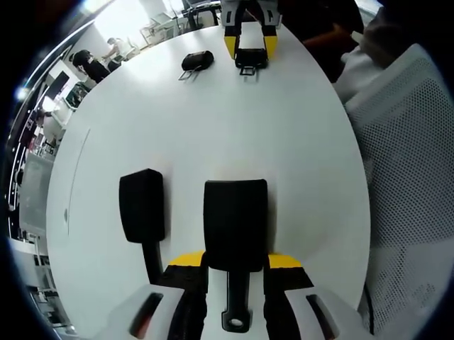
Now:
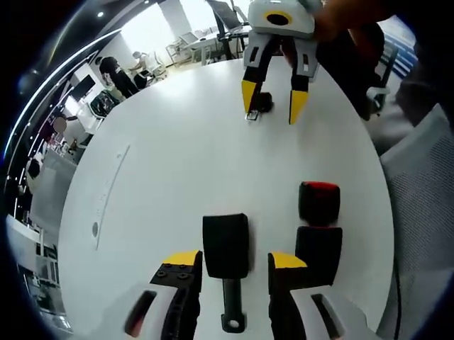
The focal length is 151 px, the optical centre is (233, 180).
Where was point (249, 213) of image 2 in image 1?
[165, 174]
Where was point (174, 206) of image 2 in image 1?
[112, 177]
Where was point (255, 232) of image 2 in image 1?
[170, 194]
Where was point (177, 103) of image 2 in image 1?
[129, 81]
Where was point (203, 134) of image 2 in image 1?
[141, 104]
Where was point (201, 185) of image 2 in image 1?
[131, 152]
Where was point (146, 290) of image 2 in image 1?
on the gripper
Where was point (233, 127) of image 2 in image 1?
[167, 92]
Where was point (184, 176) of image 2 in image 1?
[120, 146]
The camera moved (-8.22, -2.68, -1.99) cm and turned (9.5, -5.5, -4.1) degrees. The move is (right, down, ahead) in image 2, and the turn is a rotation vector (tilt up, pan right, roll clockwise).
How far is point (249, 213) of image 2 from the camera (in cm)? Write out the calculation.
Match in image 1: (165, 174)
Lens distortion: too large to triangulate
Depth: about 18.6 cm
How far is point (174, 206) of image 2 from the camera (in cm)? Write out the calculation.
Match in image 1: (112, 177)
Lens distortion: too large to triangulate
Depth: about 21.5 cm
